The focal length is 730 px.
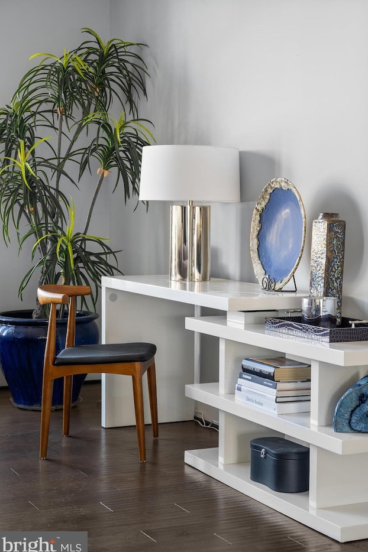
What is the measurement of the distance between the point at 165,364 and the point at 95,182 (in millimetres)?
1674

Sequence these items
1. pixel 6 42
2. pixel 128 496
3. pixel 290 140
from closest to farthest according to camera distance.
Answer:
pixel 128 496
pixel 290 140
pixel 6 42

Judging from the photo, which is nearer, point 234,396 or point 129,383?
point 234,396

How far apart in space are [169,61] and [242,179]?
3.62 feet

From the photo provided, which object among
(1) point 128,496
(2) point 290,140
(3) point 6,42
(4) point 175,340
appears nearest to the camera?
(1) point 128,496

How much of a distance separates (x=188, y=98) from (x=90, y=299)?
1.62 m

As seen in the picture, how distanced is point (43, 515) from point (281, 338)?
98 cm

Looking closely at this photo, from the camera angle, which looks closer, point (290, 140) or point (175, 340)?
point (290, 140)

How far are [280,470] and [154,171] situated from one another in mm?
1492

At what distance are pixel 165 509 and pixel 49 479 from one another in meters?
0.56

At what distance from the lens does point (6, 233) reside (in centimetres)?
447

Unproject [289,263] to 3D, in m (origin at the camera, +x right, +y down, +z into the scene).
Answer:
(0.42, -0.05, 2.96)

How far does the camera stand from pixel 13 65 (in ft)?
15.2

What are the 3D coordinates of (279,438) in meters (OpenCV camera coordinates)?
(0.36, 0.61, 2.76)

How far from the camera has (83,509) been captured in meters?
2.50

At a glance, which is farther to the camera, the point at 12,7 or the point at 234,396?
the point at 12,7

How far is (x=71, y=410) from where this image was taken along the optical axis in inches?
158

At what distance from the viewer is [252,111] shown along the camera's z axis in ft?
11.2

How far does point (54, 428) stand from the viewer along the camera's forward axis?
3622 mm

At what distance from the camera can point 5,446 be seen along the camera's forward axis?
3.30 meters

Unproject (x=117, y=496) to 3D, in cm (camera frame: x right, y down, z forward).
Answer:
(-24, 79, 264)

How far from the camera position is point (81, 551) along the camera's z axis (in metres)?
1.53

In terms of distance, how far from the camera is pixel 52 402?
4018 mm
